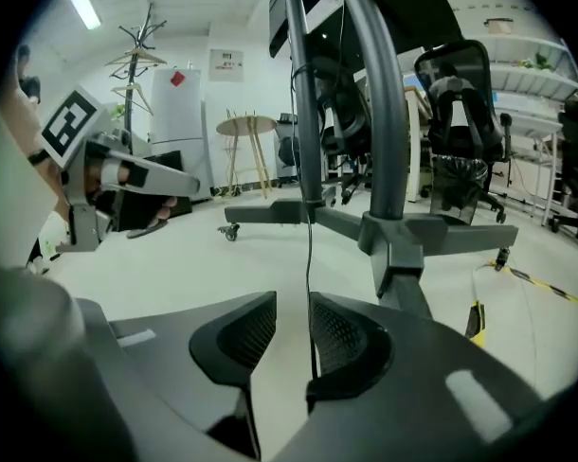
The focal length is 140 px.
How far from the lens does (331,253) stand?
0.36m

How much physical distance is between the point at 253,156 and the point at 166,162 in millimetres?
1174

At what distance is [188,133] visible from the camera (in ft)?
3.44

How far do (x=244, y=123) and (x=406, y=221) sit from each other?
139.1 centimetres

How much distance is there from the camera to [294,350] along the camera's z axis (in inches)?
6.05

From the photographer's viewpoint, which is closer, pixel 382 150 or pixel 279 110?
pixel 382 150

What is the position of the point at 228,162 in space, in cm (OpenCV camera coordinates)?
(-78.6, -88.4, 164.9)

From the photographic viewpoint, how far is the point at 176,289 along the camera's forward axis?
26.2cm

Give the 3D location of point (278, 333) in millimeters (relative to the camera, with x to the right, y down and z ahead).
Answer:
(-16, 146, 178)

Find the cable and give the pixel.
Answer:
(310, 239)

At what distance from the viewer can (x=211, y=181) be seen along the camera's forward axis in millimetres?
1610

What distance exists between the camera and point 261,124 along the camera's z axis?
1124 mm

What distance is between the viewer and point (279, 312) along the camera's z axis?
0.695 feet

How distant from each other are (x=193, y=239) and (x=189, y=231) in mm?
131

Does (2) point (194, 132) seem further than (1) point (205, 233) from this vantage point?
Yes

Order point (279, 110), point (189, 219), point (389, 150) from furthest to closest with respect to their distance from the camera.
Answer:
point (279, 110) → point (189, 219) → point (389, 150)

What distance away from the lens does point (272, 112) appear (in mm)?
1677

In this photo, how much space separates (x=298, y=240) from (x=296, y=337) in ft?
0.95
